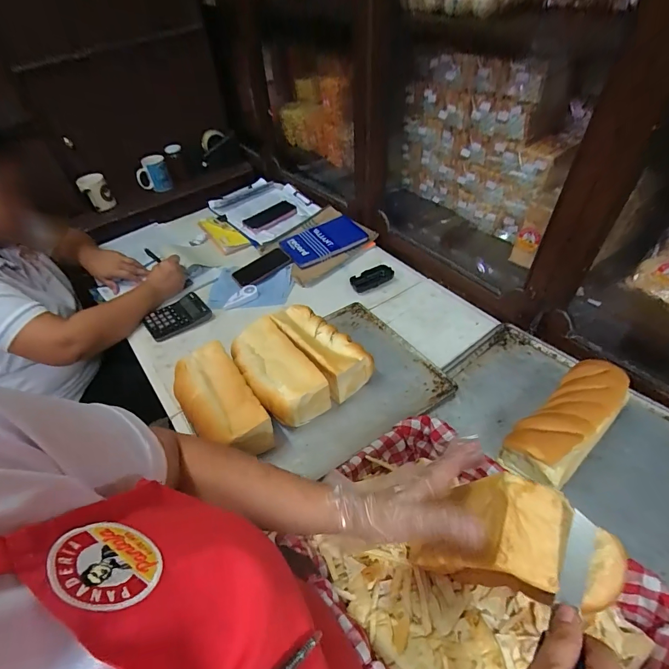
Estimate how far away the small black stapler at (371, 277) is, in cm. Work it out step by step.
Opposite edges: (352, 288), (392, 269)
Actual size ≈ 11.0 cm
Size in the image = √((392 − 352)² + (288 − 269)²) = 44 px
Focal length ≈ 370 px
Distance from the camera = focal length × actual size / size in the image = 370 × 11.0 / 44 = 92.5 cm
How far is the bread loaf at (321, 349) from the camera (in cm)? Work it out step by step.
Opposite edges: (295, 304), (359, 390)
Actual size ≈ 21.3 cm
Size in the image = √((359 − 295)² + (390 − 304)²) = 107 px
Distance from the camera = focal length × actual size / size in the image = 370 × 21.3 / 107 = 73.7 cm
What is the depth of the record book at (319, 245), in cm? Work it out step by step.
Opposite edges: (289, 257), (362, 227)
Actual size ≈ 21.6 cm
Size in the image = √((362 − 289)² + (257 − 227)²) = 79 px
Distance from the camera = focal length × actual size / size in the image = 370 × 21.6 / 79 = 101.2 cm
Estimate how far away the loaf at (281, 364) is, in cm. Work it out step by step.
Opposite edges: (241, 332), (318, 416)
Actual size ≈ 21.5 cm
Size in the image = √((318 − 241)² + (416 − 332)²) = 114 px
Distance from the camera = focal length × actual size / size in the image = 370 × 21.5 / 114 = 69.8 cm
